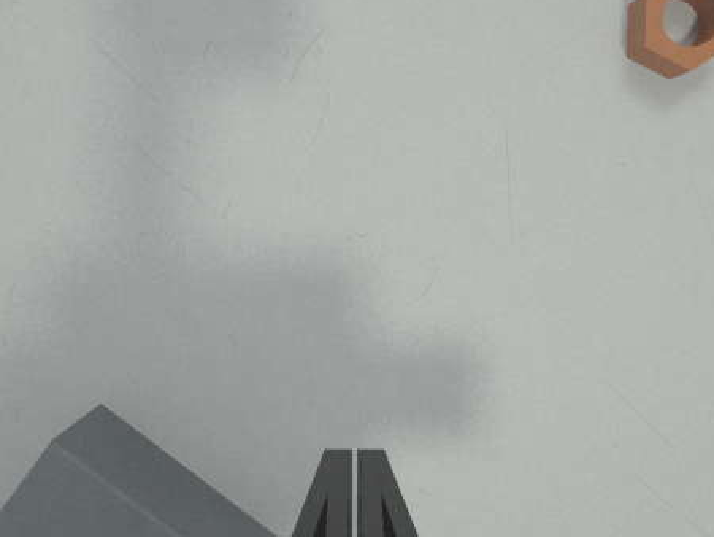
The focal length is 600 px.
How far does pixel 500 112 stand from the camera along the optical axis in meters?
0.14

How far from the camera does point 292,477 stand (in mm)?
158

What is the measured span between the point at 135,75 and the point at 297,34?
0.133ft

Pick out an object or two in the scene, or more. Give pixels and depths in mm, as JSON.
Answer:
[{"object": "nut", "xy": [708, 7], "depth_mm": 135}]

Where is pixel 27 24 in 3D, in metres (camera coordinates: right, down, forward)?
(-0.079, -0.059, 0.146)

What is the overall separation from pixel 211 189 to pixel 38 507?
84 mm

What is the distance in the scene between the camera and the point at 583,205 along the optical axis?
0.480 feet

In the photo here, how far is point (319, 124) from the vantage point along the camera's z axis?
0.15 metres

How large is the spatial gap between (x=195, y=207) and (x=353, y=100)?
4.6cm

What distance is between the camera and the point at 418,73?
14.4 centimetres

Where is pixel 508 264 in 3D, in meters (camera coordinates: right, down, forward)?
(0.037, -0.001, 0.149)

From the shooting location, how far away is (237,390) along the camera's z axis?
156mm

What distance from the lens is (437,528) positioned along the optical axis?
0.16 m

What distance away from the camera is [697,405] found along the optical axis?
0.15 meters
